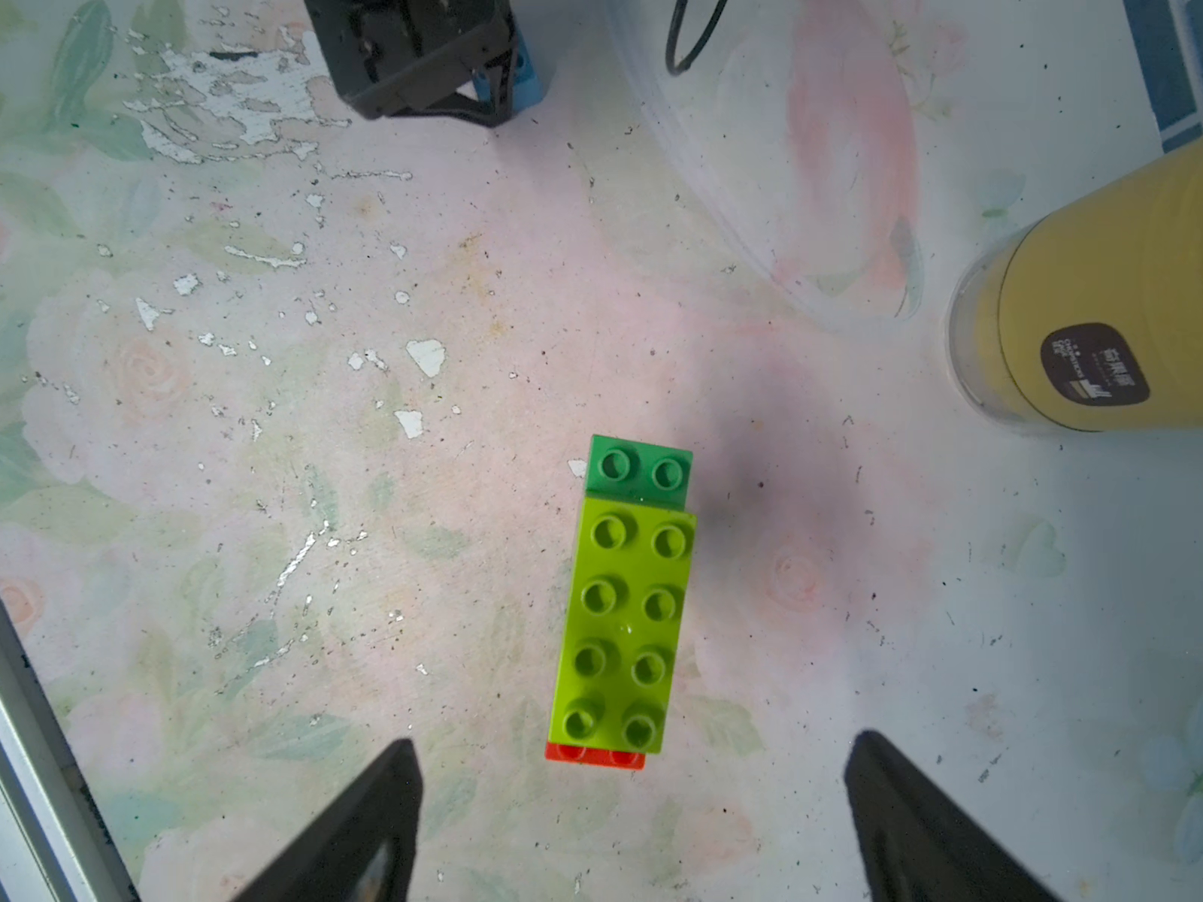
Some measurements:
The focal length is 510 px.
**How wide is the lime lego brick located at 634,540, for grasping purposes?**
3.4 centimetres

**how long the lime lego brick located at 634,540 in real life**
7.1 centimetres

